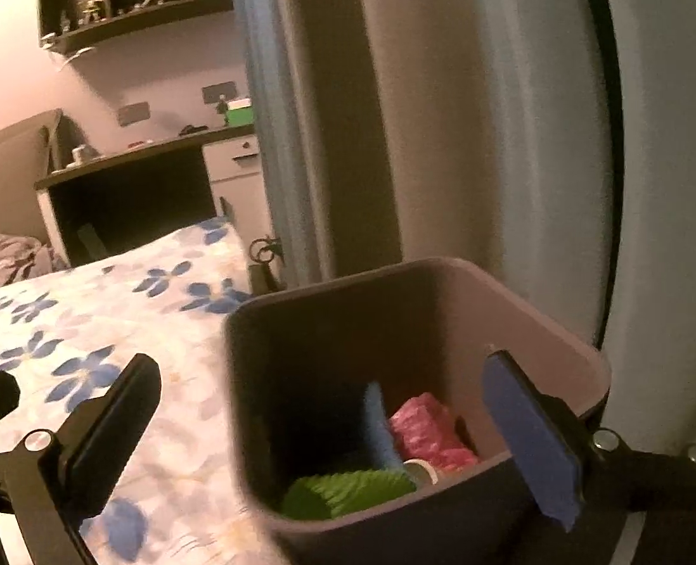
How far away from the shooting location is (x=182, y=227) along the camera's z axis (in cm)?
148.2

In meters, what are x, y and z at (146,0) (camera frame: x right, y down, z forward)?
(-0.877, -1.243, 1.231)

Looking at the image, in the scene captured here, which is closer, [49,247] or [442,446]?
[442,446]

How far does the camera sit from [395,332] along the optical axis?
38.8 centimetres

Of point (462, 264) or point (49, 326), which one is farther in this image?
point (49, 326)

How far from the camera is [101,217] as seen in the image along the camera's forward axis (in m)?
1.47

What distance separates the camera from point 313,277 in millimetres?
655

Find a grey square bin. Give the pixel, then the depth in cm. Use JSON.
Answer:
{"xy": [543, 325], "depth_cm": 25.5}

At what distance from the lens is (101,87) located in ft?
4.82

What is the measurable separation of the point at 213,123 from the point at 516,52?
183.4cm

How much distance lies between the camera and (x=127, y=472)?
21.7cm

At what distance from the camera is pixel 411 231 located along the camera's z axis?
1.342 ft

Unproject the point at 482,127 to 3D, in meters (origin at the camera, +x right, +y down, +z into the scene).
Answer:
(0.118, -0.130, 0.304)

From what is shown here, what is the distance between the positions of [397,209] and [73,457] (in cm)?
39.2

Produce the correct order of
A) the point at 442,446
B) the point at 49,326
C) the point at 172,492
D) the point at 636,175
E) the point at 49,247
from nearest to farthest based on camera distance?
the point at 636,175, the point at 172,492, the point at 442,446, the point at 49,326, the point at 49,247

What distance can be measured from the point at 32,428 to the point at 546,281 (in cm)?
44.1

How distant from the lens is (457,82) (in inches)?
11.60

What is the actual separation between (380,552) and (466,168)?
0.30 meters
